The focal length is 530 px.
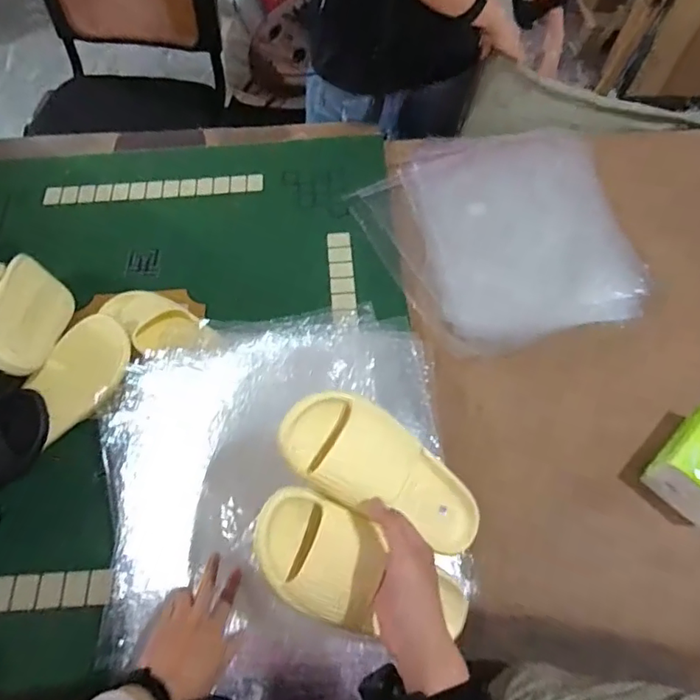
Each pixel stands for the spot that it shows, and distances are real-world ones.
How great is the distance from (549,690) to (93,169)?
99.3 cm

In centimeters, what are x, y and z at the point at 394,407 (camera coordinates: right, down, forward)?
(6.1, 7.9, 73.2)

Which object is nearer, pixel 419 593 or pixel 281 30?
pixel 419 593

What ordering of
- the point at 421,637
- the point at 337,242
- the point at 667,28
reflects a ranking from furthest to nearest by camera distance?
the point at 667,28 > the point at 337,242 > the point at 421,637

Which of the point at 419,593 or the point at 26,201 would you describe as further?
the point at 26,201

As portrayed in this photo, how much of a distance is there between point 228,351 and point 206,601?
31.8 cm

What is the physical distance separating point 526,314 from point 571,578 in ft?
1.191

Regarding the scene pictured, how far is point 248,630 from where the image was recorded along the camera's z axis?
0.612m

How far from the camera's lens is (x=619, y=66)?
4.067 ft

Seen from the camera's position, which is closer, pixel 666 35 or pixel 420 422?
pixel 420 422

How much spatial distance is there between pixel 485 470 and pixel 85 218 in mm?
786

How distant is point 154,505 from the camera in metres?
0.649

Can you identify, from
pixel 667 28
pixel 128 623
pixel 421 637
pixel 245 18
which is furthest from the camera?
pixel 667 28

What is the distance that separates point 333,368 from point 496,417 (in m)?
0.233

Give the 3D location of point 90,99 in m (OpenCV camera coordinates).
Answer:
(-0.671, -0.649, 1.347)

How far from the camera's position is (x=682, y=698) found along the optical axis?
485 mm

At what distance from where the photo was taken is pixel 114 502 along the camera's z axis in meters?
0.639

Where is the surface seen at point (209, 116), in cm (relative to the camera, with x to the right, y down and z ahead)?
(-36.9, -61.6, 137.6)

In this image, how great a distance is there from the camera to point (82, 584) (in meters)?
0.644

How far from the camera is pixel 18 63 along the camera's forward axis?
189.9 cm

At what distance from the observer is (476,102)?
0.992 m

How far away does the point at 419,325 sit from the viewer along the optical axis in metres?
0.793

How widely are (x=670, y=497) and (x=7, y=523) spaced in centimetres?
83.6
